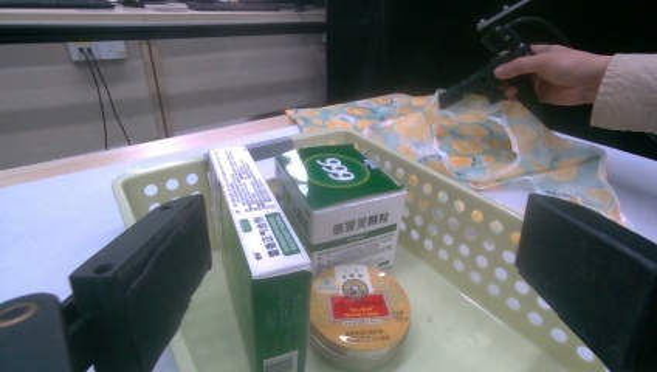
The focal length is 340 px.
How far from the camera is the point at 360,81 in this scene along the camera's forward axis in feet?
5.320

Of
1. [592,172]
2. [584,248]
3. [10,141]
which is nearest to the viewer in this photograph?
[584,248]

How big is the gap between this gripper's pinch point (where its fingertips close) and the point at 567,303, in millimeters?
62

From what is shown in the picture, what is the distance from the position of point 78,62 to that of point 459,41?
4.383ft

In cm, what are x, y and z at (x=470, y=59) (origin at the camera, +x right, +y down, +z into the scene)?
(44.8, -40.1, 106.1)

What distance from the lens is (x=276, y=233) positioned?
17.3 cm

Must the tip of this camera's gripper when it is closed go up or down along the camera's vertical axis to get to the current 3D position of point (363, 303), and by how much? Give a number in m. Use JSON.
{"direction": "down", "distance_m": 0.070}

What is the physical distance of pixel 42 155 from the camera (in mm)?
1251

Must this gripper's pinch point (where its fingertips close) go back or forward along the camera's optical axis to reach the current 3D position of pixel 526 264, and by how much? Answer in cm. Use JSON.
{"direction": "back", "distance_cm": 2.0}

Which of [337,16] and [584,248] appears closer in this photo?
[584,248]

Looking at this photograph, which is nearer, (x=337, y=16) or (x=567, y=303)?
(x=567, y=303)

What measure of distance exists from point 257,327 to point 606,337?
0.444 feet

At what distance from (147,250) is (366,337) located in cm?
17.0

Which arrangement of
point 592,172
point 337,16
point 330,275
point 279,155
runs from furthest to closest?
point 337,16 → point 592,172 → point 279,155 → point 330,275

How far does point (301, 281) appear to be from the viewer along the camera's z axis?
157 mm

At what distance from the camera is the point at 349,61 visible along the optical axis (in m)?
1.638

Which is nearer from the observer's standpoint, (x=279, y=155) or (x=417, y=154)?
(x=279, y=155)

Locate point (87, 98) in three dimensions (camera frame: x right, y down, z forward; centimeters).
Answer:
(-91.4, -33.3, 126.3)

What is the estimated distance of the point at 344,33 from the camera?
1.592 metres

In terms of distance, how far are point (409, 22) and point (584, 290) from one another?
4.546ft

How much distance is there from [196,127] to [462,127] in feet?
4.522

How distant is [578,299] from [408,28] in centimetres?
139.2

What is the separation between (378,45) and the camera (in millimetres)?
1459

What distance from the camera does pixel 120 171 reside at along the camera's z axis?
403 millimetres

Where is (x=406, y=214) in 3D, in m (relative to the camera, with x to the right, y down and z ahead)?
(0.068, 0.025, 0.296)

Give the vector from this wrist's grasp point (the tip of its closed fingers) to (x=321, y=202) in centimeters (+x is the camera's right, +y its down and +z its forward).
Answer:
(-1.5, 0.3, 11.7)

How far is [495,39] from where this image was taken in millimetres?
459
